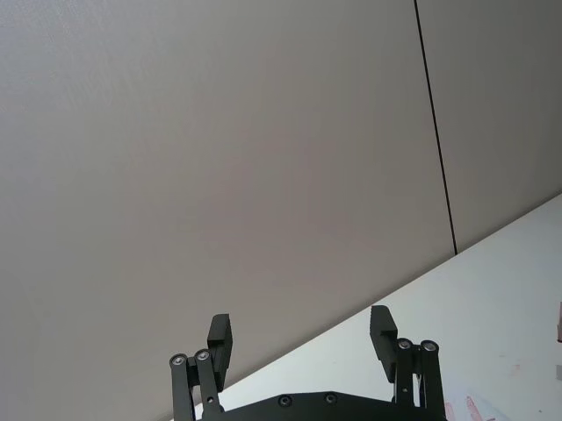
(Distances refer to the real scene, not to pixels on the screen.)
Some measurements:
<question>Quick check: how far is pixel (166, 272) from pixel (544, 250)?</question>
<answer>Approximately 47.3 centimeters</answer>
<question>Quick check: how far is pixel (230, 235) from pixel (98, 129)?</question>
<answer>Approximately 17.7 centimeters</answer>
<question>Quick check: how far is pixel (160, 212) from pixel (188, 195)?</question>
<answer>Approximately 3.5 centimeters</answer>
